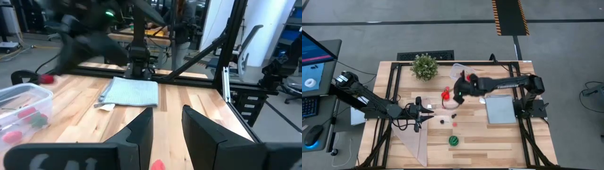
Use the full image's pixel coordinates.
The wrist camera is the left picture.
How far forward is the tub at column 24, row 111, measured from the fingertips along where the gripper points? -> 18.5 cm.
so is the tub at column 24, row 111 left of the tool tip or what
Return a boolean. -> True
